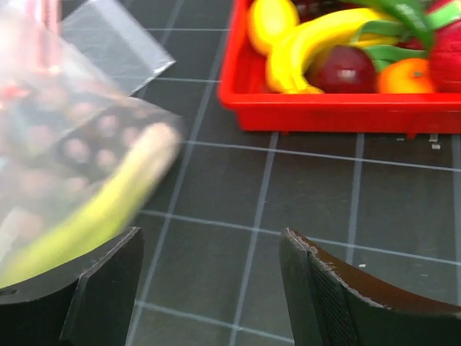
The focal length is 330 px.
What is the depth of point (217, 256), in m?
0.371
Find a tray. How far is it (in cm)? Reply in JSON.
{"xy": [261, 110], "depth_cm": 37.4}
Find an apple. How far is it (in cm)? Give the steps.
Position in the image: (345, 70)
Opposite edges: (309, 69), (374, 69)
Size in pixels = 374 - 309 = 65 px
True size ≈ 7.0 cm
Distance from the camera = focal length × true size / size in pixels = 330 × 7.0 / 65 = 35.5 cm
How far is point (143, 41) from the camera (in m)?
0.541
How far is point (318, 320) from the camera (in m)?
0.096
